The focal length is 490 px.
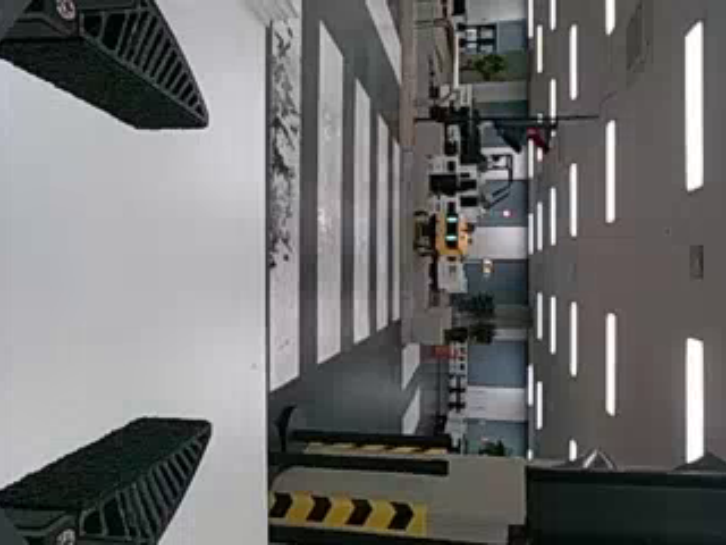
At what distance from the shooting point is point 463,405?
11.736 metres

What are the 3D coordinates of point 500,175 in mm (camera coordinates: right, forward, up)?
(3153, 11092, 2208)

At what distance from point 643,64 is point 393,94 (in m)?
2.736

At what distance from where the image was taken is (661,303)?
14.283 feet

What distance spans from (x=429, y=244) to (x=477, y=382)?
5678 mm

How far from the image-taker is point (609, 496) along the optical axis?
4.552 feet

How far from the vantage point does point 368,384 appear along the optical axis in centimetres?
463.0

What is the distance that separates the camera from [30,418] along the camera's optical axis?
12.49 inches

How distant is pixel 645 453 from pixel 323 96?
4490mm

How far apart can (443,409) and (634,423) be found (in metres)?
7.107

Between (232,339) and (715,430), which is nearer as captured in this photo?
(232,339)

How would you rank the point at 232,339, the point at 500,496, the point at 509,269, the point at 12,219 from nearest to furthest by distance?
1. the point at 12,219
2. the point at 232,339
3. the point at 500,496
4. the point at 509,269

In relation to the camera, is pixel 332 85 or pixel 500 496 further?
pixel 332 85

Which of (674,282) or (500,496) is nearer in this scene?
(500,496)

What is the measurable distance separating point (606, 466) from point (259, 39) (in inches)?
64.87

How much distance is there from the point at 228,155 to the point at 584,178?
25.920 ft

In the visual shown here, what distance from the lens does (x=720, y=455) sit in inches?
127.14

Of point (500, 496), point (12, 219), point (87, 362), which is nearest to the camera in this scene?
point (12, 219)

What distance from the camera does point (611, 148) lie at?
593.9 cm

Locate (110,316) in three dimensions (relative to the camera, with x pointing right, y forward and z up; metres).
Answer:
(-0.191, 0.385, -0.034)

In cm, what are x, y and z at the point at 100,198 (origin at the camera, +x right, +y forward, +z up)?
(-19.4, 37.7, 5.5)

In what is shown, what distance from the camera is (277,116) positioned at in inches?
100.69

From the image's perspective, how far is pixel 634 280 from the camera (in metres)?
5.143
